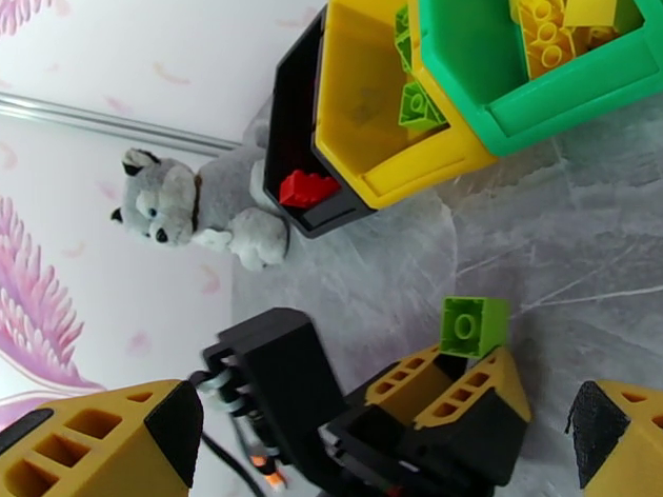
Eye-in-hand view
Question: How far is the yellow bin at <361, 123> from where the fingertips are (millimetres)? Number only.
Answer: 263

